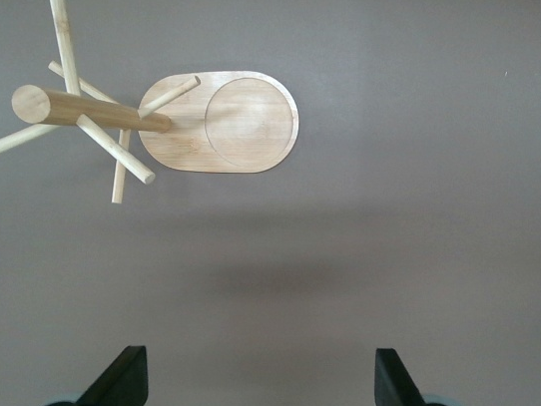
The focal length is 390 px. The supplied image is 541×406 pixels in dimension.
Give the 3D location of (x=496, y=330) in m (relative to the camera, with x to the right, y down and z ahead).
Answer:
(0.350, 0.198, 0.577)

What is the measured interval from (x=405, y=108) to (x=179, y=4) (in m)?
0.334

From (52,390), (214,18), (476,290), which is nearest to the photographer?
(214,18)

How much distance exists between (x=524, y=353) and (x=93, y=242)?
681 millimetres

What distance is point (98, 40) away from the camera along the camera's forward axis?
0.526 m

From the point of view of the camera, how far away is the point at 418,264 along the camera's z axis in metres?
0.563

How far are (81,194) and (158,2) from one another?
0.283m

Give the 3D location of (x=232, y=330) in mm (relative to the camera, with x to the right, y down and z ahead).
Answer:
(-58, 195, 589)

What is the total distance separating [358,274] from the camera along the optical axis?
22.37 inches

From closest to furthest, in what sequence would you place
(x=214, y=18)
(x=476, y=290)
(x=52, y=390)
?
(x=214, y=18) → (x=476, y=290) → (x=52, y=390)

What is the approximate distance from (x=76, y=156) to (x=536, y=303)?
71.4cm

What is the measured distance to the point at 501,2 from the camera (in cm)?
50.1

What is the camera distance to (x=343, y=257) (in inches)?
22.23

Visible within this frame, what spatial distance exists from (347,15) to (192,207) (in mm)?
338

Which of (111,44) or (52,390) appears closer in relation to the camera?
(111,44)

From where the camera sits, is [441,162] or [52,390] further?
[52,390]

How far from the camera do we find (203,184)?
55.3 cm

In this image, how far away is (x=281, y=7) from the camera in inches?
20.15

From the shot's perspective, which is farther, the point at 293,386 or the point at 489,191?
the point at 293,386

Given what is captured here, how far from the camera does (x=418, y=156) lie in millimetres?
537

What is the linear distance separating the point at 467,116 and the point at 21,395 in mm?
793

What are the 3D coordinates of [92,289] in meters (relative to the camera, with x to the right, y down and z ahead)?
(-0.265, 0.130, 0.584)

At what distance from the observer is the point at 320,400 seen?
605 mm
